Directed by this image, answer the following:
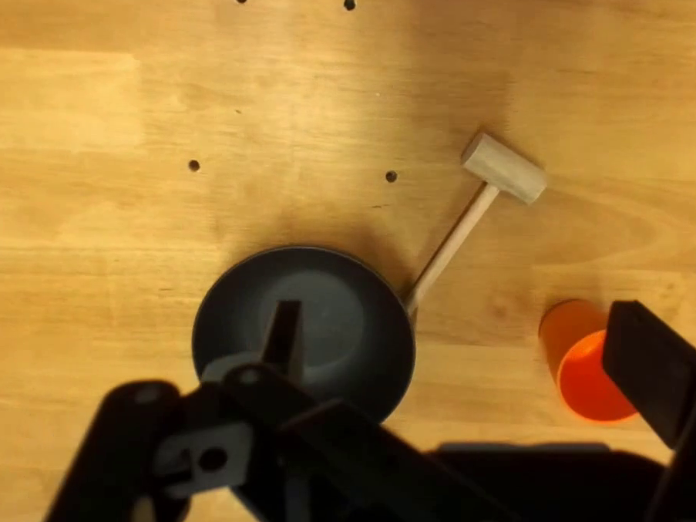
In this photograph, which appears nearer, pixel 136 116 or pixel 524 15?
pixel 524 15

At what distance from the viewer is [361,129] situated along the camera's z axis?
0.447m

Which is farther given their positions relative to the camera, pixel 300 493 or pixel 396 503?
pixel 300 493

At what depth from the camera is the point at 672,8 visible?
41.2 centimetres

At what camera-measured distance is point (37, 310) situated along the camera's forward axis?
19.88 inches

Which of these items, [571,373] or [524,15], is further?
[571,373]

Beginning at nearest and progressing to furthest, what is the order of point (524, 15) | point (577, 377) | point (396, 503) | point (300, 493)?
point (396, 503) < point (300, 493) < point (524, 15) < point (577, 377)

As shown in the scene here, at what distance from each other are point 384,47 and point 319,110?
6.9 centimetres

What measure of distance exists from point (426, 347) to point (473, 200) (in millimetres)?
137

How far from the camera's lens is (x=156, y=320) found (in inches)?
19.83

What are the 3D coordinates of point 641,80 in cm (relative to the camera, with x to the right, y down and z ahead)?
(22.3, -13.7, 42.8)

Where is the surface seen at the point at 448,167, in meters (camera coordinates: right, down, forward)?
(0.080, -0.075, 0.453)

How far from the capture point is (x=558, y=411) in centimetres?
51.5

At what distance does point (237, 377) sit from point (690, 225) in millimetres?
462

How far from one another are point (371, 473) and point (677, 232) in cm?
46.7

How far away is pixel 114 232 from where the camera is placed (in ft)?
1.578

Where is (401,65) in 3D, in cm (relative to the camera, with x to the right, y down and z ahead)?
(4.1, -15.0, 43.2)

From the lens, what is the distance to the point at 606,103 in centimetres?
43.4

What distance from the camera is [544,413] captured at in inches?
20.30

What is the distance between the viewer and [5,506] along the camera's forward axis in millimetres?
570

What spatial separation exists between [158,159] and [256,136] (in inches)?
3.27

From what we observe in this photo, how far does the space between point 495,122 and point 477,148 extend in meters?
0.037

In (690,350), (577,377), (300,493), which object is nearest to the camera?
(300,493)
